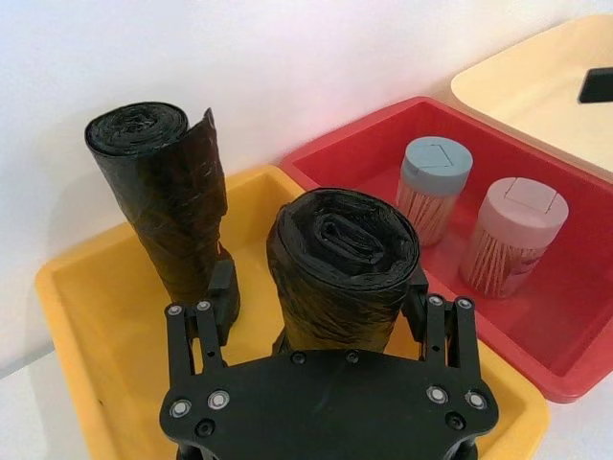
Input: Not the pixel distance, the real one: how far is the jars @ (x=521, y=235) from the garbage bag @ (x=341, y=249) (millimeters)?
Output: 162 mm.
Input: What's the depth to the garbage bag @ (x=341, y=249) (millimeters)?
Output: 131 mm.
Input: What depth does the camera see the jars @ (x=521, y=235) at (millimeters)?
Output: 237 mm.
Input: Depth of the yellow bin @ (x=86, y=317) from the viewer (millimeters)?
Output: 250 mm.
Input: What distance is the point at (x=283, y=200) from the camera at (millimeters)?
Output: 284 mm.
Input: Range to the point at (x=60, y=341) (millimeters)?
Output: 195 mm.
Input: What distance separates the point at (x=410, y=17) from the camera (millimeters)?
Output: 321 mm.
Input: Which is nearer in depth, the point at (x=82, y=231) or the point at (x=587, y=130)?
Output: The point at (x=82, y=231).
